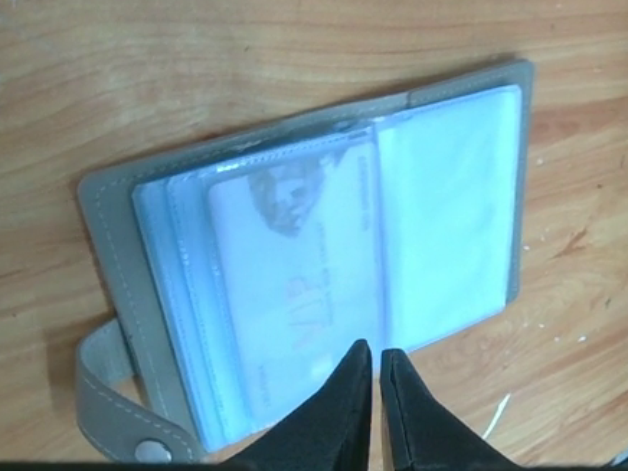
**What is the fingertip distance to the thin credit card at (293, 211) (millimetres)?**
57 millimetres.

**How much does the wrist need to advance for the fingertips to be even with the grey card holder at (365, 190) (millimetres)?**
66 millimetres.

